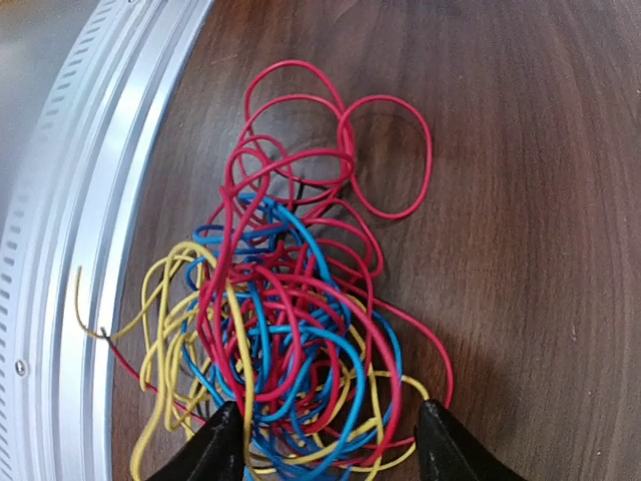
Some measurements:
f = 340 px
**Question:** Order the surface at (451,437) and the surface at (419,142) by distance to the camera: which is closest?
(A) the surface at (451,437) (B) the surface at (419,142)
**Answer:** (A) the surface at (451,437)

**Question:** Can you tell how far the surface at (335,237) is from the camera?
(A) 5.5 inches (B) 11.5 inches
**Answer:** (A) 5.5 inches

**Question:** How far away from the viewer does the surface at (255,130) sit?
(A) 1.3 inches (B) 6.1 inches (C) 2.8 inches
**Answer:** (B) 6.1 inches

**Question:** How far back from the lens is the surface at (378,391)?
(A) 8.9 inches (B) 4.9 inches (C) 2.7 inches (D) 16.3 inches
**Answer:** (B) 4.9 inches

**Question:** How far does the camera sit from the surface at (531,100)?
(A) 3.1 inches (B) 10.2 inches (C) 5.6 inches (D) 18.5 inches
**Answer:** (C) 5.6 inches

